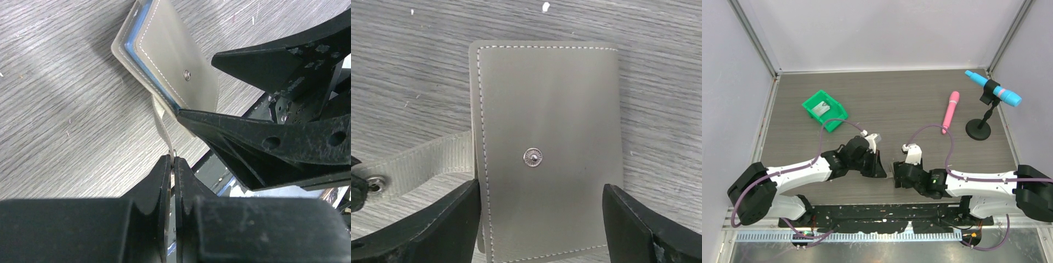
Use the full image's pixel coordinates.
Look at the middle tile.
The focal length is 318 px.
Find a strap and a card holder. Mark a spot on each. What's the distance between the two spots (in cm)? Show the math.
Strap: at (427, 164), depth ≈ 14.0 cm
Card holder: at (549, 124), depth ≈ 14.7 cm
Offset in the image plane ≈ 5.7 cm
Depth offset = 14.7 - 14.0 = 0.7 cm
Straight-line distance = sqrt(offset in the image plane^2 + depth offset^2) = sqrt(5.7^2 + 0.7^2) = 5.7 cm
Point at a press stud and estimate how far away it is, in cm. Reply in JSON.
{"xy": [532, 155], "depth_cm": 14.6}
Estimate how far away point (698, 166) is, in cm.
16.9
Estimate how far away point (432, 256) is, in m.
0.088
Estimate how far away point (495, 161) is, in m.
0.142
